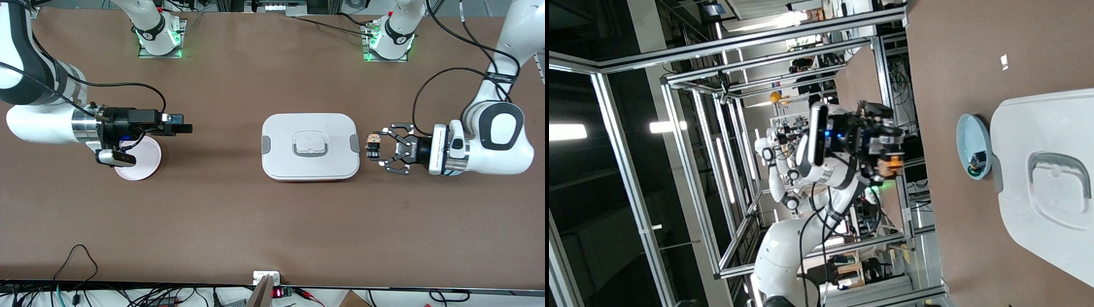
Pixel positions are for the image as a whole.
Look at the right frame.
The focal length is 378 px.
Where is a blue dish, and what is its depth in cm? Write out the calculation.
Position in the image: (973, 146)
Endpoints: (967, 114), (981, 179)
Size in pixels = √((981 − 967)² + (179 − 114)²) = 66 px
Real size ≈ 18.4 cm
Distance = focal length × real size ÷ size in pixels = 378 × 18.4 ÷ 66 = 105.4 cm
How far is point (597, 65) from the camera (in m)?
1.359
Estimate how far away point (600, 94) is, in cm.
139.0
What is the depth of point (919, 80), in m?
1.453
